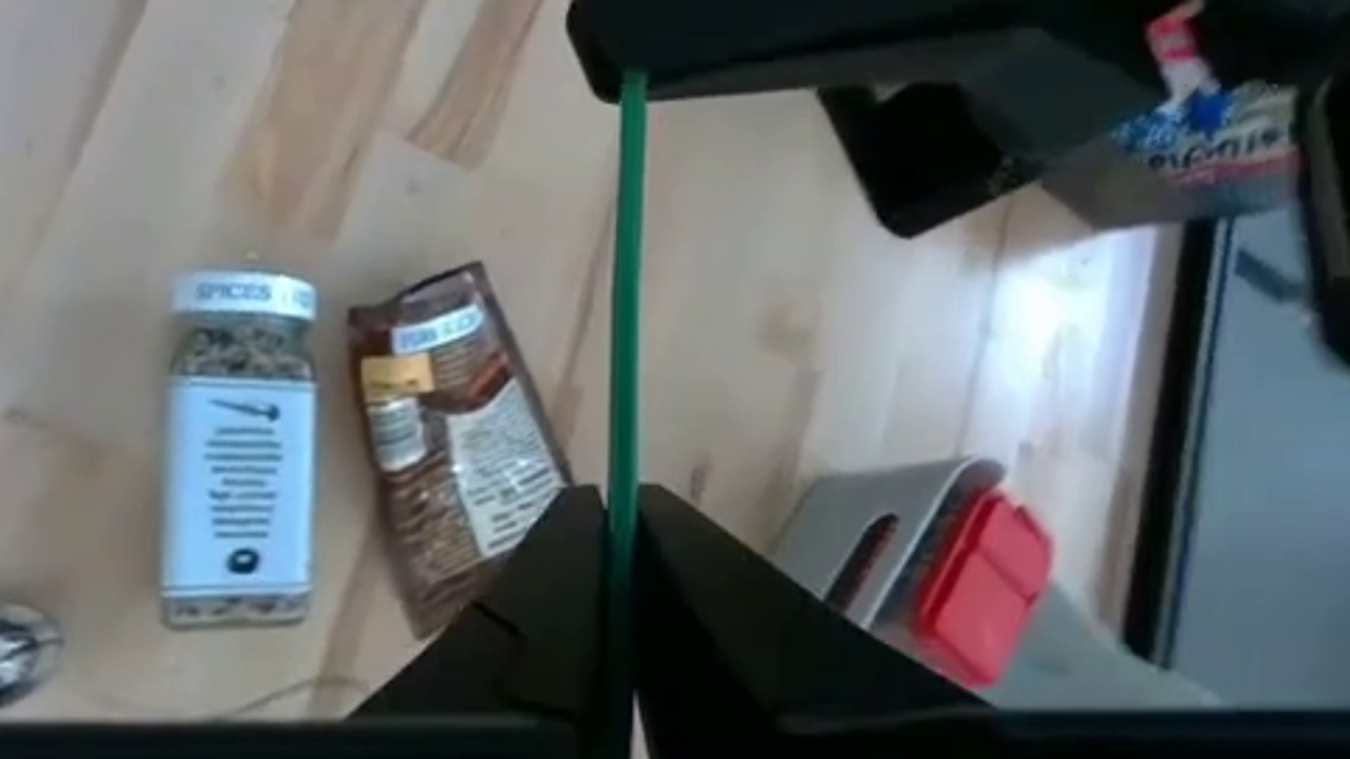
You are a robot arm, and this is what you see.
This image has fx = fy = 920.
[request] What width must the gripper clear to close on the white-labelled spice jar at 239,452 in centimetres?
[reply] 4.2 cm.
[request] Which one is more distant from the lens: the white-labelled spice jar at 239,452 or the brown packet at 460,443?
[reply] The brown packet.
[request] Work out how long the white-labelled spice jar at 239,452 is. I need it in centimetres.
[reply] 10.4 cm.
